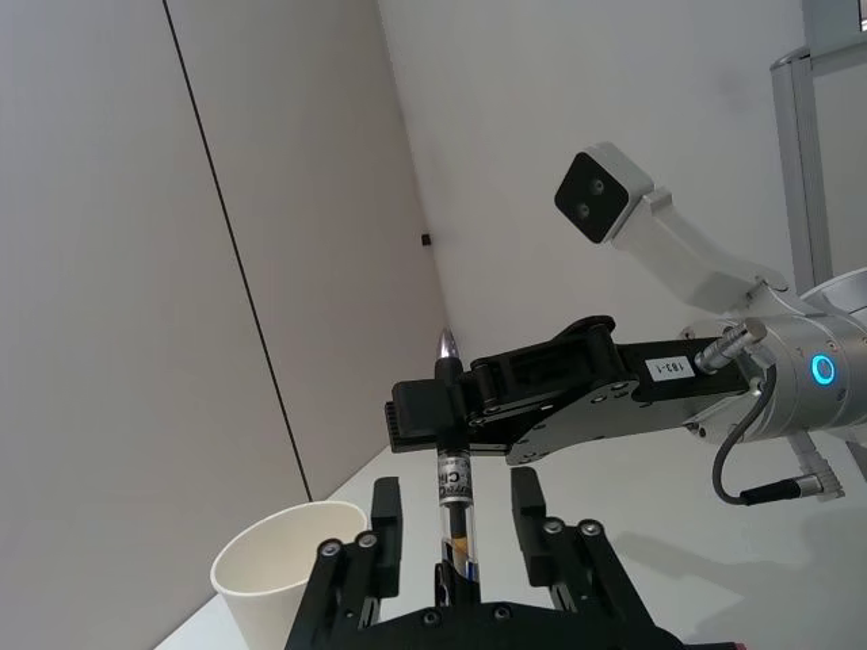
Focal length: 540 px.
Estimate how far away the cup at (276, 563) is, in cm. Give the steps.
Actual span: about 8.2 cm
Edge pixels: (236, 622), (318, 502)
Span in pixels = sqrt((318 - 236)^2 + (622 - 502)^2) = 145 px
Depth = focal length * actual span / span in pixels = 540 * 8.2 / 145 = 30.5 cm
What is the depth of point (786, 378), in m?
0.23
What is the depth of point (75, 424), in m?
0.39
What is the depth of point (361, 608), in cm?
13.1
